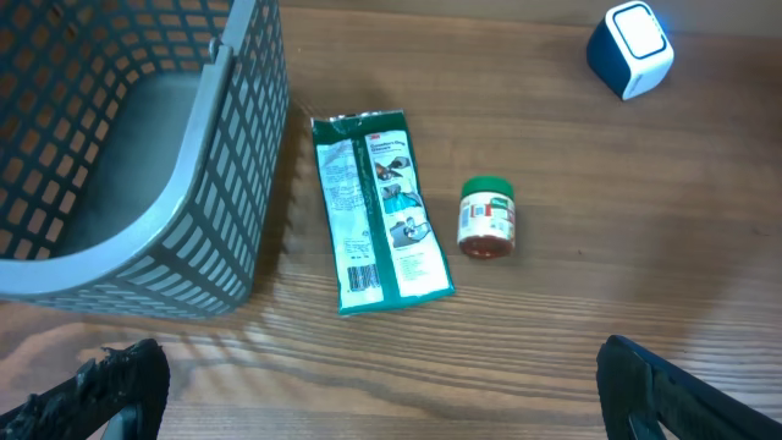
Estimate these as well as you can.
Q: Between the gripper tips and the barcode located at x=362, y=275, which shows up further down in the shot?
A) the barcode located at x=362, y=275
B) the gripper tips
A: B
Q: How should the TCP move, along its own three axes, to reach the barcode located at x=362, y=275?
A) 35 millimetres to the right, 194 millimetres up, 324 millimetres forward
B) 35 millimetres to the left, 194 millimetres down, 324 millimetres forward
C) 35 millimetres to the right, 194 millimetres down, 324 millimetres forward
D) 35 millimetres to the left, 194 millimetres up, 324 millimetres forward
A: B
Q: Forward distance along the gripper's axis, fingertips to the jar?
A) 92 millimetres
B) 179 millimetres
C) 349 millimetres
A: C
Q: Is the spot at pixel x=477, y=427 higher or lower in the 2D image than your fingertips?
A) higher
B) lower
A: B
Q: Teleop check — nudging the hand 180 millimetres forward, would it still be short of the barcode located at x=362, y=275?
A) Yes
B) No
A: A
